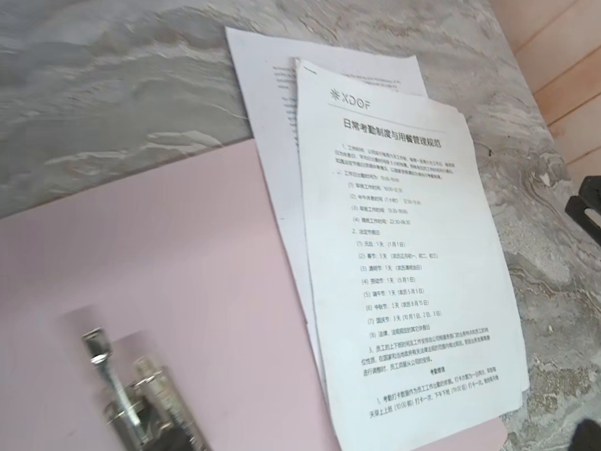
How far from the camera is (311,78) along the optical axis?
0.346m

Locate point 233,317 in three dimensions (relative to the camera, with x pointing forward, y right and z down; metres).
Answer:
(0.260, -0.039, 0.055)

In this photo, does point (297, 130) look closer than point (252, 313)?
No

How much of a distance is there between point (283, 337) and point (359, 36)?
11.54 inches

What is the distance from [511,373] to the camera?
33.5 centimetres

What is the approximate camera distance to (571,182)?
1.602 feet

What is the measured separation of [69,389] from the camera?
221mm

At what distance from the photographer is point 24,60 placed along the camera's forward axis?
0.267m

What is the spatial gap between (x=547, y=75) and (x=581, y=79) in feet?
0.172

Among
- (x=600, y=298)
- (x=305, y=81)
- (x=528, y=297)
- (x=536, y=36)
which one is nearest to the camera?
(x=305, y=81)

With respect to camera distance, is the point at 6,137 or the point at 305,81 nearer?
the point at 6,137

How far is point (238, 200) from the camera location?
0.935 ft

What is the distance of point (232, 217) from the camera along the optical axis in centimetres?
28.0

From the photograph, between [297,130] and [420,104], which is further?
[420,104]

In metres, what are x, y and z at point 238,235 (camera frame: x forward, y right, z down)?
(0.278, -0.039, 0.007)

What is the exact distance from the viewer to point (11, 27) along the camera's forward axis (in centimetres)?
27.1

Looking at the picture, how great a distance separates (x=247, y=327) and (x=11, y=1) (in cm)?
23.5

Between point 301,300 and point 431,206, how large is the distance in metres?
0.165

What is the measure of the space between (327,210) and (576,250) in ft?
1.197

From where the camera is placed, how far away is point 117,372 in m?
0.230

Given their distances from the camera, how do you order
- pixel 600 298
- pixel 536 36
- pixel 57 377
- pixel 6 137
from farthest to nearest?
pixel 536 36 → pixel 600 298 → pixel 6 137 → pixel 57 377

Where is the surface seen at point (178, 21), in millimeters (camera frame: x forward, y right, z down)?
(316, -88, -144)

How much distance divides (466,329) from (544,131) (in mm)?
338
